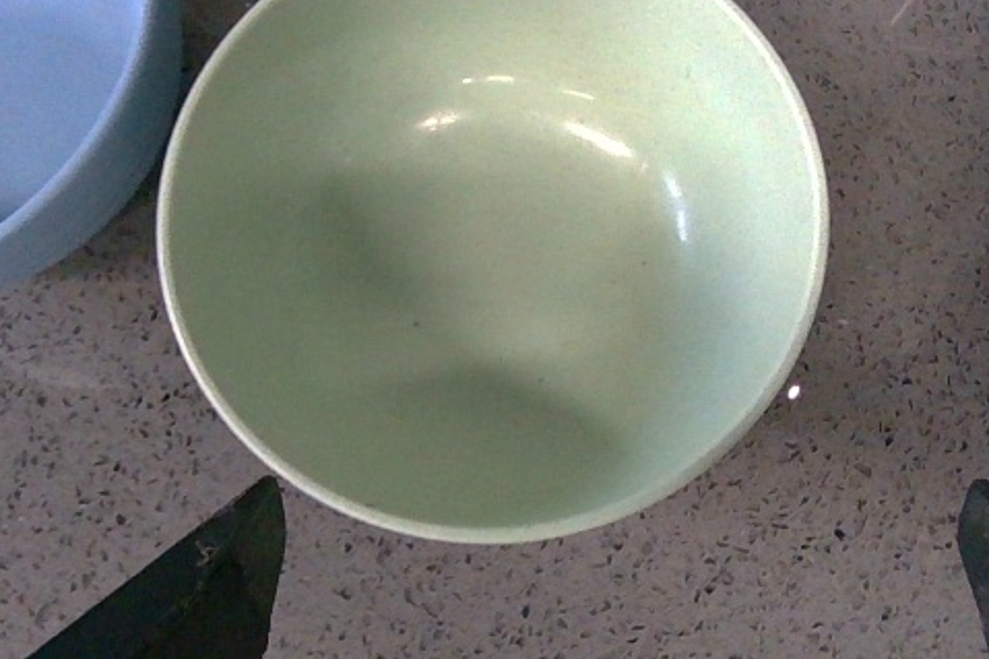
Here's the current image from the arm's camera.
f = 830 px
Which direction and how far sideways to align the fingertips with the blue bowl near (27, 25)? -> left 6.0 inches
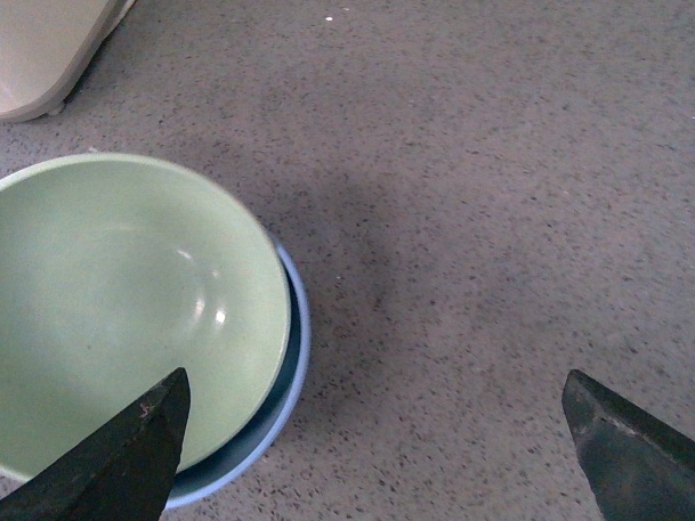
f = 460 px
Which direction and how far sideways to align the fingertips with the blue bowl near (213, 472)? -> left 2.1 inches
